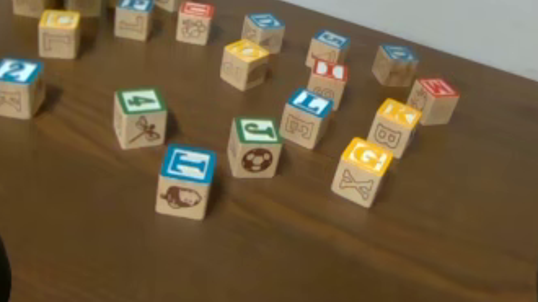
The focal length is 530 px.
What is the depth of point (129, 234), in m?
0.31
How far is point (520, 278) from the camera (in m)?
0.34
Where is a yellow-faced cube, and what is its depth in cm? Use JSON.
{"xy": [364, 162], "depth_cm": 35.7}
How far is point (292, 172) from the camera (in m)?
0.38
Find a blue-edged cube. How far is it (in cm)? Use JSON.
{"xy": [186, 170], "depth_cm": 31.5}
